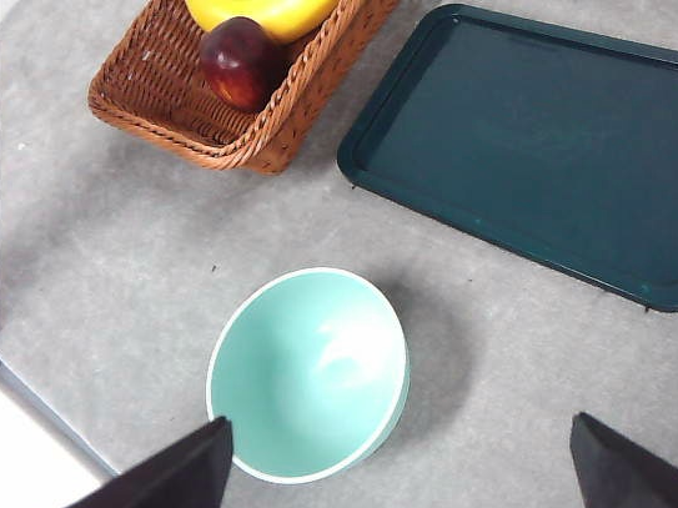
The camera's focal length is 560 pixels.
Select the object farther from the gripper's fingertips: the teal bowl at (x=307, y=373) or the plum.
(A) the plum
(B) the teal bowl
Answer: A
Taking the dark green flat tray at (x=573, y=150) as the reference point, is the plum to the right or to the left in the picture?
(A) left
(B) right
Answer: A
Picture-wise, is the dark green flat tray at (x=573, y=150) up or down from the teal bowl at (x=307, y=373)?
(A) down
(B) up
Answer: B
